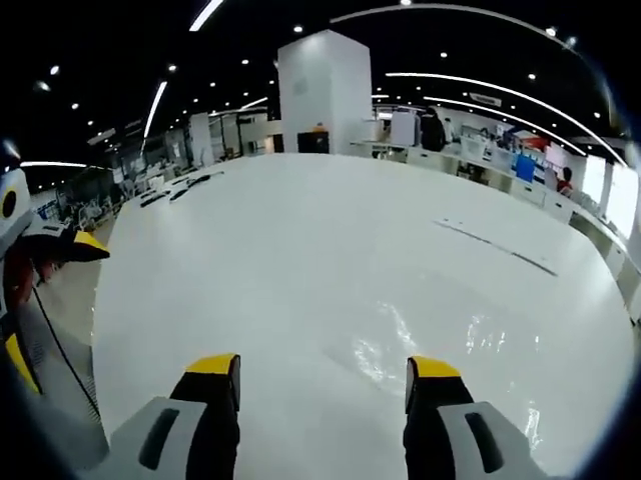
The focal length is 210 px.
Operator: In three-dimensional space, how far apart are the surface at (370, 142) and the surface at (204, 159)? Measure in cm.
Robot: about 509.9 centimeters
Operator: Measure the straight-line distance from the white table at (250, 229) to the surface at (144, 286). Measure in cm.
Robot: about 22.0 centimeters
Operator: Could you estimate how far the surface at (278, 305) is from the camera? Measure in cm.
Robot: about 22.4 centimeters
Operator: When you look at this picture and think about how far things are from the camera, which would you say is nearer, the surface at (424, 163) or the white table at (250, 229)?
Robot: the white table at (250, 229)
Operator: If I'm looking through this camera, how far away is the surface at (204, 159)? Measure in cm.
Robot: about 501.9 centimeters
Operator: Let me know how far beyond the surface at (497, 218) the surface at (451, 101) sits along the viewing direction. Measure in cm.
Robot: about 350.9 centimeters
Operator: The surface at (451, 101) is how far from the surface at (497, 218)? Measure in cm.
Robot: about 650.1 centimeters
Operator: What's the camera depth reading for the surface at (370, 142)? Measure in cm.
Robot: about 218.8 centimeters
